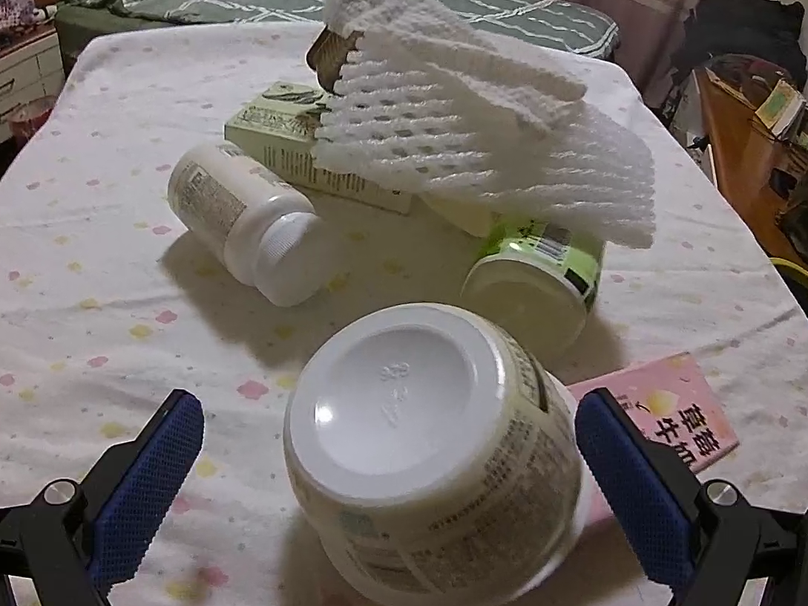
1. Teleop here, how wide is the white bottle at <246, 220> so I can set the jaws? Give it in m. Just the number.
0.044
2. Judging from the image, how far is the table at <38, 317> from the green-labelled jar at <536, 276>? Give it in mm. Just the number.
223
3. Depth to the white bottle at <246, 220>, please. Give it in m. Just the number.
0.177
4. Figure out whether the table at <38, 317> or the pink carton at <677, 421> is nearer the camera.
pink carton
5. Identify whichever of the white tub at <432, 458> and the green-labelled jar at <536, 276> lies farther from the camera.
green-labelled jar
